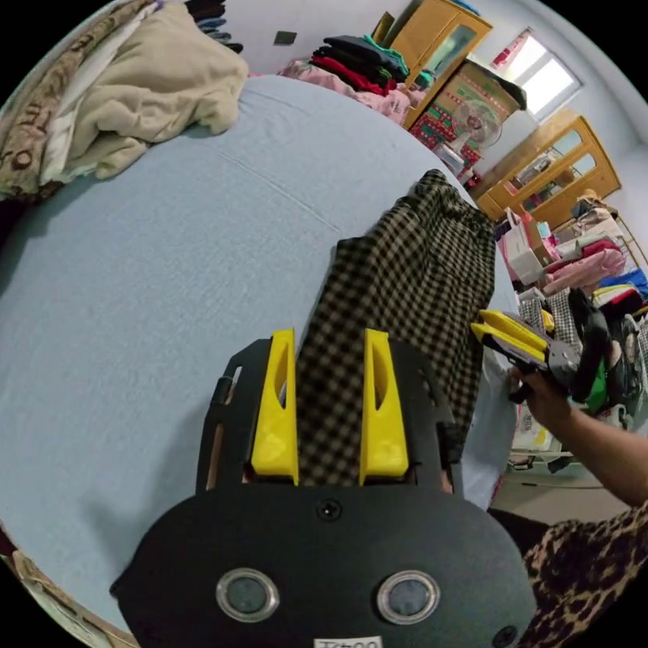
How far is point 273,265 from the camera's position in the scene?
279 mm

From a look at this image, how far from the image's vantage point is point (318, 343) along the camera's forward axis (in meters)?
0.251

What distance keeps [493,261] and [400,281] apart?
1.036 ft

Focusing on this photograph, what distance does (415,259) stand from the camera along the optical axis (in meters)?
0.335

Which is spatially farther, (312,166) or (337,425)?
(312,166)

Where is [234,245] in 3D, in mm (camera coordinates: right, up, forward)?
(-117, 103, 269)

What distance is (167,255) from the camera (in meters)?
0.236

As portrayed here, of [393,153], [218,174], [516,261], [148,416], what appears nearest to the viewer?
[148,416]

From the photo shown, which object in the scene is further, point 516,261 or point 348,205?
point 516,261

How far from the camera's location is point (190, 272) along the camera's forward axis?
0.788ft

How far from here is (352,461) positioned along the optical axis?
0.219 metres

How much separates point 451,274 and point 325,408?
1.090ft

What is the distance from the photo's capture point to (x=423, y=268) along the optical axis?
0.351 metres

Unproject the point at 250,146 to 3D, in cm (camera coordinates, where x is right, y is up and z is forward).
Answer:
(-14.1, 33.8, 33.6)

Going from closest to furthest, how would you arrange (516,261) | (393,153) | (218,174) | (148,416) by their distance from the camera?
(148,416), (218,174), (393,153), (516,261)

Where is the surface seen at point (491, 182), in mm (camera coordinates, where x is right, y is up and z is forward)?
(2356, 2063, 2279)

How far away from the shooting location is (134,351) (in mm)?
193

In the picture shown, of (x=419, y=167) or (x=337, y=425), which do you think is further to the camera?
(x=419, y=167)

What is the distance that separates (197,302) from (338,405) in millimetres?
199

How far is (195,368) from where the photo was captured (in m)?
0.212

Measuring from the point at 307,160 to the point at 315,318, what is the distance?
32.3 cm

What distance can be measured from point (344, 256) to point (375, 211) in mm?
156

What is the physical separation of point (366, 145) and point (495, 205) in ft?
10.564
